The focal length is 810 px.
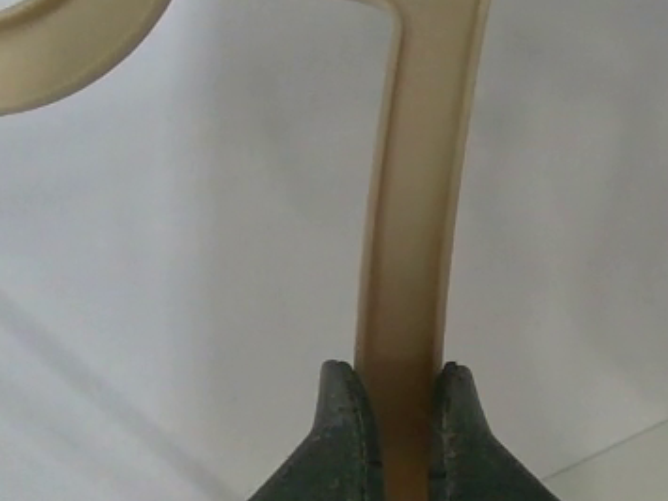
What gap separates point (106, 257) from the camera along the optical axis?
54.4 centimetres

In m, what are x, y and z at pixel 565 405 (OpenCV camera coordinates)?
(0.183, 0.122, 0.620)

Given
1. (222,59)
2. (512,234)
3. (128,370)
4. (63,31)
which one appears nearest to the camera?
(63,31)

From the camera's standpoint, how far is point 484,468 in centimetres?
9.2

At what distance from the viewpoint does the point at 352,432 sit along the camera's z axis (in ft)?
0.349

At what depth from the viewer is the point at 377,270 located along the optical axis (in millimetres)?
134

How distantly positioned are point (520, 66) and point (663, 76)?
0.293 feet

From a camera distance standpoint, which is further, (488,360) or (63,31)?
(488,360)

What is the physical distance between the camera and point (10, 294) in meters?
0.559

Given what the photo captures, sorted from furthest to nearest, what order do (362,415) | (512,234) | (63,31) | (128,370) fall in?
(128,370)
(512,234)
(63,31)
(362,415)

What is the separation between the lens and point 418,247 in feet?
0.438

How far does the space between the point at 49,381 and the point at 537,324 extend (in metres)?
0.351

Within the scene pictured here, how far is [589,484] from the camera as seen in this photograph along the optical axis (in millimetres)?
630

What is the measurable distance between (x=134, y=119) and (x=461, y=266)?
0.229 meters

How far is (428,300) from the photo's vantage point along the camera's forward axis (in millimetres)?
134

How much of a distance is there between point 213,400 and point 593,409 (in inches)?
11.59

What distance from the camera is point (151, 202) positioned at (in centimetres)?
52.4

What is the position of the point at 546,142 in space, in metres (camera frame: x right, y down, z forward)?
(0.134, -0.068, 0.502)

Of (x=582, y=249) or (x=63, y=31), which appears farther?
(x=582, y=249)

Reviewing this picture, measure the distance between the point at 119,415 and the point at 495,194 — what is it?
1.054 ft

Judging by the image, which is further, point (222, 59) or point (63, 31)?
point (222, 59)

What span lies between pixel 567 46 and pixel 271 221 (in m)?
0.212

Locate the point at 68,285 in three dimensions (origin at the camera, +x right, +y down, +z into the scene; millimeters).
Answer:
(-173, 24, 555)
